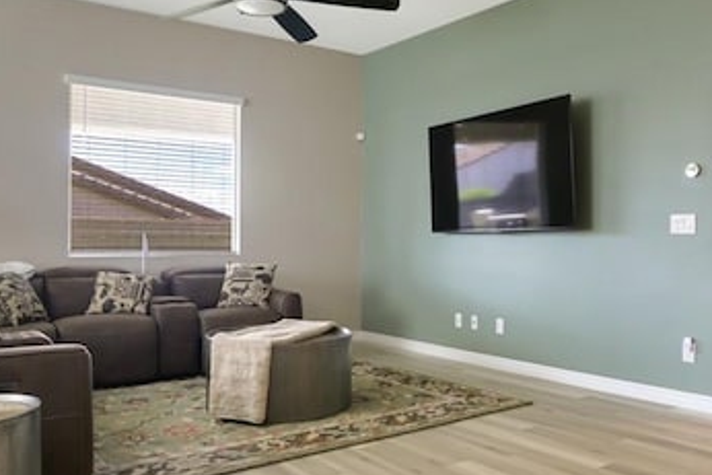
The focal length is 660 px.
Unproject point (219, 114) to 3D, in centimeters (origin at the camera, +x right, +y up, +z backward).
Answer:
(-129, 118, -643)

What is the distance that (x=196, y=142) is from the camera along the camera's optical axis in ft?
20.7

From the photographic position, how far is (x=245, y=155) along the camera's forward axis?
6514 mm

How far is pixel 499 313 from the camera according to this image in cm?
545

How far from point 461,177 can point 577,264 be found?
133 cm

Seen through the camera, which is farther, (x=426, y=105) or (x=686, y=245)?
(x=426, y=105)

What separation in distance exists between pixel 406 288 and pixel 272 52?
2.72 metres

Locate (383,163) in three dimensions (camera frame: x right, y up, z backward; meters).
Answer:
(0.31, 0.78, -6.89)

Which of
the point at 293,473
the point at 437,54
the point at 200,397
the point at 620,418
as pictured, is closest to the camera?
the point at 293,473

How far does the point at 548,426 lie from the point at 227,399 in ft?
6.08

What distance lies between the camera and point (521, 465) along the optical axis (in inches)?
119

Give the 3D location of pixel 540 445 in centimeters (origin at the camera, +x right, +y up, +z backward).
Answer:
(96, -108, -333)

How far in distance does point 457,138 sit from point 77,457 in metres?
3.93

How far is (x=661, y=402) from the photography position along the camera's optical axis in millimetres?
4147

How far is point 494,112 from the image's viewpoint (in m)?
5.40

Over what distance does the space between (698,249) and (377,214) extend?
3.59 meters

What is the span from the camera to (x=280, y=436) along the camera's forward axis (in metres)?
3.56

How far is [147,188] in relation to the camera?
20.1ft

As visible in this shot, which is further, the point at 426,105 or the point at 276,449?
the point at 426,105

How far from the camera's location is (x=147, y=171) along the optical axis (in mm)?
6111

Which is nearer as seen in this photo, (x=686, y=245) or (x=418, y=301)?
(x=686, y=245)

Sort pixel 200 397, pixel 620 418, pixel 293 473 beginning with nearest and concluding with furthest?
1. pixel 293 473
2. pixel 620 418
3. pixel 200 397

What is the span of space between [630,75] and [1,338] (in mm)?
4226
